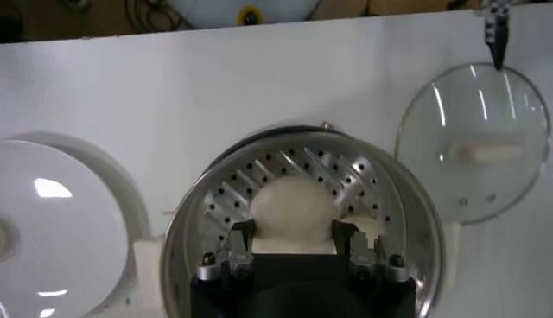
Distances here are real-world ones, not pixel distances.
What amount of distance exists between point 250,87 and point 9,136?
0.385m

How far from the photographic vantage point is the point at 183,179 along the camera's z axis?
482mm

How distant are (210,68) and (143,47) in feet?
0.346

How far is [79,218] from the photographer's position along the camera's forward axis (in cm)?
47.1

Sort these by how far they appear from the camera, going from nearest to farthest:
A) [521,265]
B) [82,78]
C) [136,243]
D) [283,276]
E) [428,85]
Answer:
[283,276] < [136,243] < [82,78] < [428,85] < [521,265]

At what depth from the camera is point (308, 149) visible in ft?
1.111

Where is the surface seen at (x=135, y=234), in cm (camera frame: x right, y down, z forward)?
(-24.9, 12.4, 49.1)

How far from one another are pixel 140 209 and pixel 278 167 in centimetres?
28.7

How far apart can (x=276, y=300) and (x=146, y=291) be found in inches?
9.48

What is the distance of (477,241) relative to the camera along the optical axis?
55.2cm

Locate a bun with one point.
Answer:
[292, 210]

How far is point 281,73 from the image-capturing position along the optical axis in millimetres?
471

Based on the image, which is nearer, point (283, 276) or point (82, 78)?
point (283, 276)

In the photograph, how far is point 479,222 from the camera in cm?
54.4

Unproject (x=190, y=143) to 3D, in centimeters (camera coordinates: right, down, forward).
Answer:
(-14.7, -3.2, 47.3)

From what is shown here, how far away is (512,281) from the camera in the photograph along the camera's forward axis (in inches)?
22.66

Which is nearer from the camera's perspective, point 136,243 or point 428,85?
point 136,243

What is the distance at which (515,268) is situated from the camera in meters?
0.570
